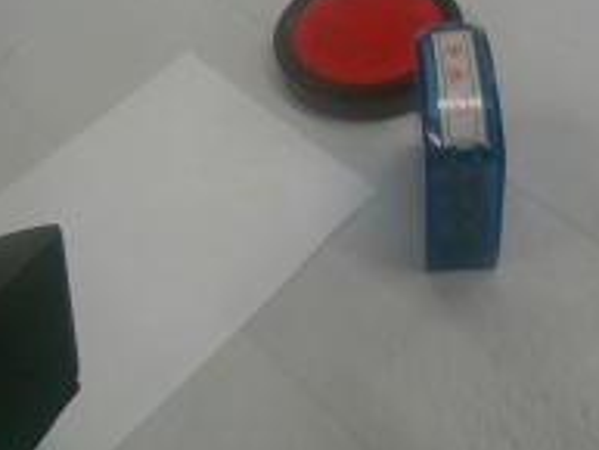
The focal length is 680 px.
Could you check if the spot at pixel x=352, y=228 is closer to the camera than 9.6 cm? No.
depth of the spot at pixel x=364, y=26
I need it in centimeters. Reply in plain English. The spot at pixel x=364, y=26 is at a depth of 24.4 cm.
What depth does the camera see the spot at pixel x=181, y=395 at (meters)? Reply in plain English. The depth of the spot at pixel x=181, y=395 is 0.197 m.
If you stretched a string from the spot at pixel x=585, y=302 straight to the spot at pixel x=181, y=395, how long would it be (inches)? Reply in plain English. Measured in 3D, the distance from the spot at pixel x=585, y=302 to the spot at pixel x=181, y=395 is 4.7 in.
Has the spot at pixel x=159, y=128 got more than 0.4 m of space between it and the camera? No.
